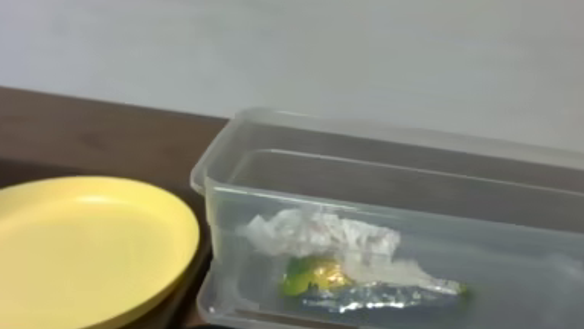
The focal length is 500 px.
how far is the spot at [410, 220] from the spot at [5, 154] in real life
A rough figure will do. about 43 cm
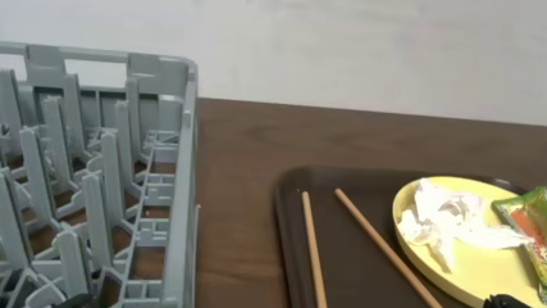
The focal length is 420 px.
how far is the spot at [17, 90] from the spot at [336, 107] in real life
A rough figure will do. about 41 cm
